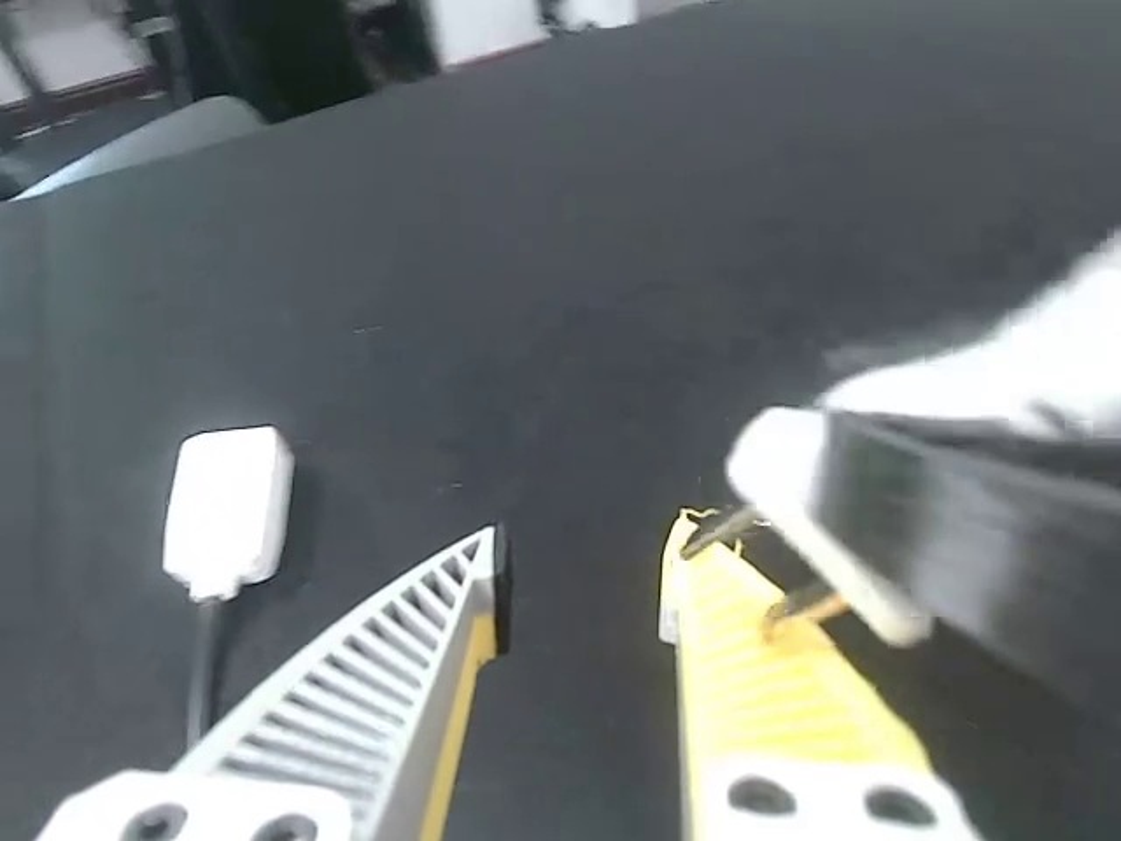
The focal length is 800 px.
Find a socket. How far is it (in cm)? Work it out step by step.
Pixel: (228, 507)
Endpoints: (217, 599), (236, 428)
Size in pixels = sqrt((236 - 217)^2 + (599 - 428)^2) = 172 px
Real size ≈ 5.9 cm
Distance from the camera = focal length * real size / size in pixels = 800 * 5.9 / 172 = 27.4 cm
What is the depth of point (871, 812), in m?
0.07
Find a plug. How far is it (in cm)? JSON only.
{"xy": [799, 507], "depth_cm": 9.1}
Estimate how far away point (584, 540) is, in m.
0.27
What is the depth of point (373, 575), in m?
0.26
